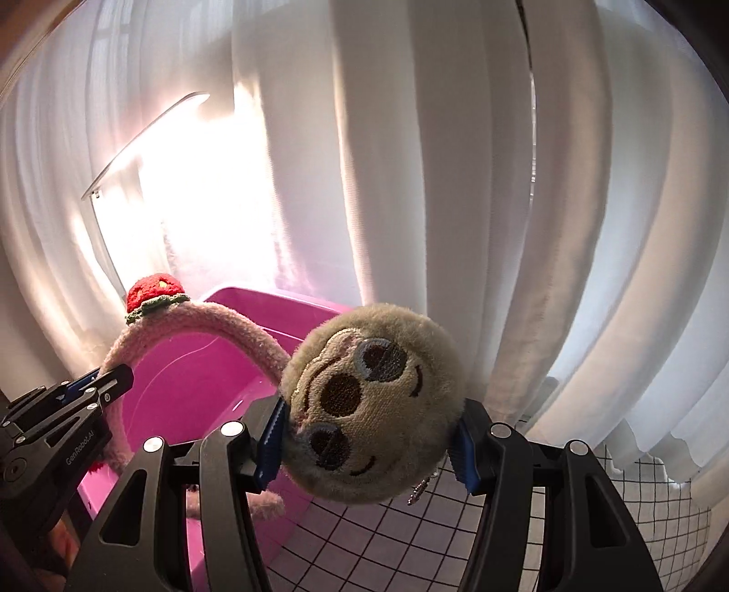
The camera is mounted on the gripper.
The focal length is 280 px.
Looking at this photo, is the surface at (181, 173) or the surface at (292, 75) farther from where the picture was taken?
the surface at (181, 173)
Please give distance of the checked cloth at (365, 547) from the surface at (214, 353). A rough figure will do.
approx. 13 in
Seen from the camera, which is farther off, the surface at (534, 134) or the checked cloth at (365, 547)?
the checked cloth at (365, 547)
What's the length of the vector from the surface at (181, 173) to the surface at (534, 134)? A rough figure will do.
approx. 17 in
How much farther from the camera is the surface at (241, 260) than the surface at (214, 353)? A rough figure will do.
approx. 3 in
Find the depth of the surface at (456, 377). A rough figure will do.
approx. 4 in
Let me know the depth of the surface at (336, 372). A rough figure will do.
approx. 3 in
